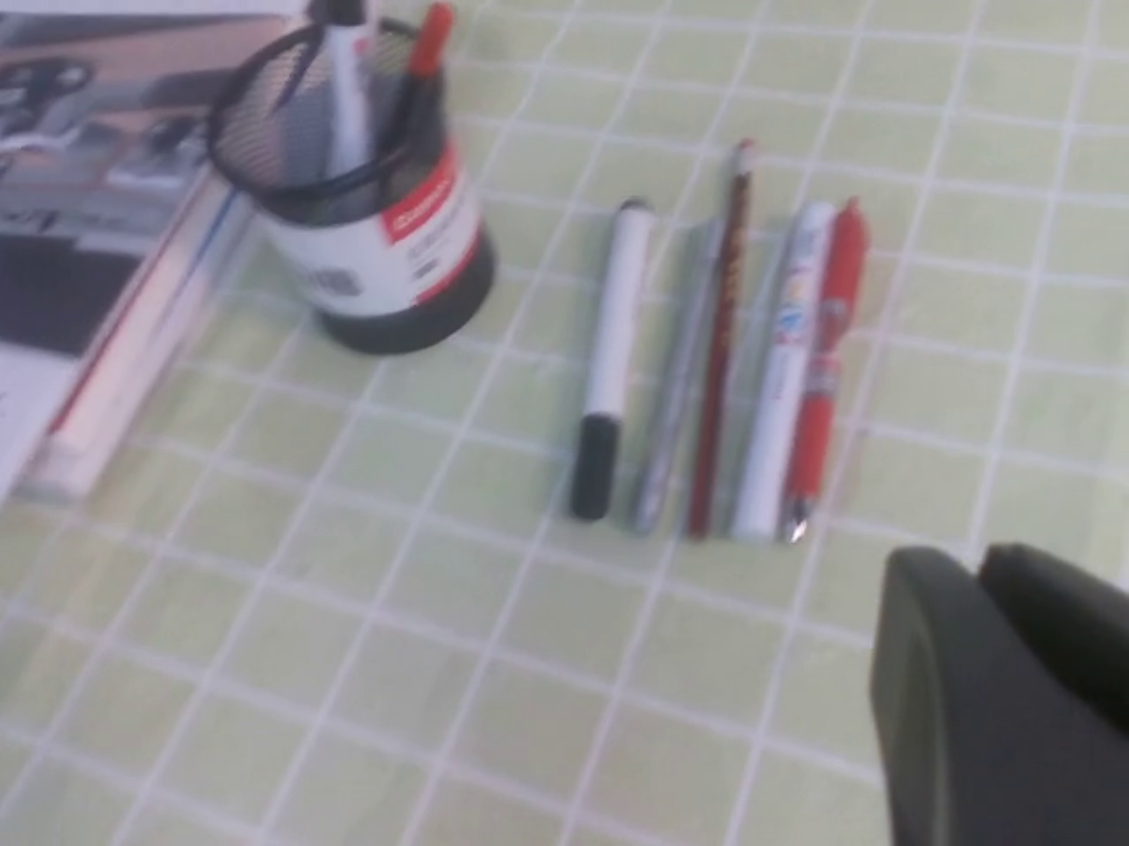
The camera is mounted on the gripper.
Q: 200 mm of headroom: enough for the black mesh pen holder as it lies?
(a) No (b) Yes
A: b
